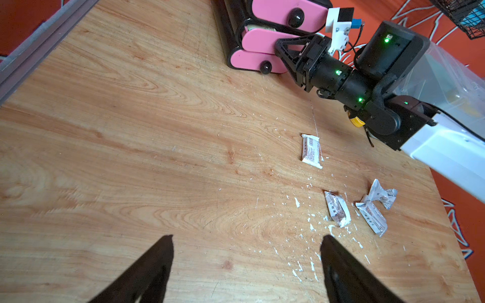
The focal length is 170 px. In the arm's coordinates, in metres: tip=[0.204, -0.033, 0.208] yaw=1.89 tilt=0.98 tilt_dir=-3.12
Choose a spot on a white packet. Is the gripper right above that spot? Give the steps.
White packet: at (310, 153)
Spot straight below the gripper: (193, 236)
Error right in the picture ≈ 0.245 m
Error up in the picture ≈ 0.163 m
Picture right, in the arm's axes = (cos(yaw), sin(yaw)) = (cos(1.89), sin(1.89)) = (-0.314, 0.949)
Picture up, in the arm's axes = (-sin(yaw), cos(yaw)) = (-0.949, -0.314)
Move = error right × picture right + error up × picture up = 0.245 × (-0.314, 0.949) + 0.163 × (-0.949, -0.314) = (-0.232, 0.181) m
Goal = tip + move = (0.204, -0.033) + (-0.232, 0.181) = (-0.028, 0.148) m
Distance to move = √((-0.232)² + 0.181²) = 0.294 m
Lined up (within 0.02 m)? 0.294 ≥ 0.02, so no
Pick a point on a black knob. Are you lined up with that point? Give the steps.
Black knob: at (297, 15)
Spot straight below the gripper: (193, 236)
Error right in the picture ≈ 0.127 m
Error up in the picture ≈ 0.362 m
Picture right, in the arm's axes = (cos(yaw), sin(yaw)) = (cos(1.89), sin(1.89)) = (-0.314, 0.949)
Picture up, in the arm's axes = (-sin(yaw), cos(yaw)) = (-0.949, -0.314)
Move = error right × picture right + error up × picture up = 0.127 × (-0.314, 0.949) + 0.362 × (-0.949, -0.314) = (-0.383, 0.007) m
Goal = tip + move = (0.204, -0.033) + (-0.383, 0.007) = (-0.179, -0.026) m
Distance to move = √((-0.383)² + 0.007²) = 0.383 m
Lined up (within 0.02 m)? 0.383 ≥ 0.02, so no
